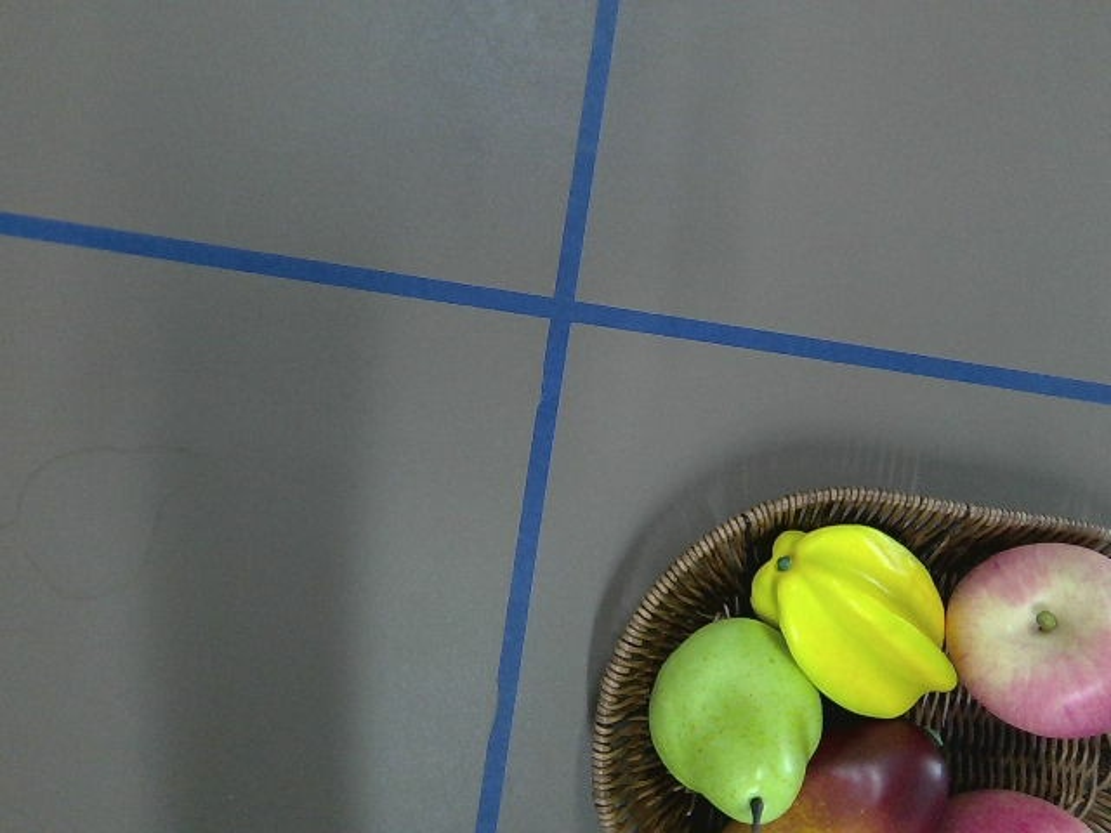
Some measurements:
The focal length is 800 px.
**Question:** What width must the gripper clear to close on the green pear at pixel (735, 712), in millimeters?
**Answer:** Around 69 millimeters, I'd say.

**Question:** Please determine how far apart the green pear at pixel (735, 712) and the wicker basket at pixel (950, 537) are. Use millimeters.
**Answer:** 139 millimeters or so.

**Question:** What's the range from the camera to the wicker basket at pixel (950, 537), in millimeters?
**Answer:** Maybe 374 millimeters.

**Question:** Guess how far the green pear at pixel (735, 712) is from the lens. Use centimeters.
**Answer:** Around 32.1 centimeters.

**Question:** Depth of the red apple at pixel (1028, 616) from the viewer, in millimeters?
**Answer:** Its depth is about 340 millimeters.

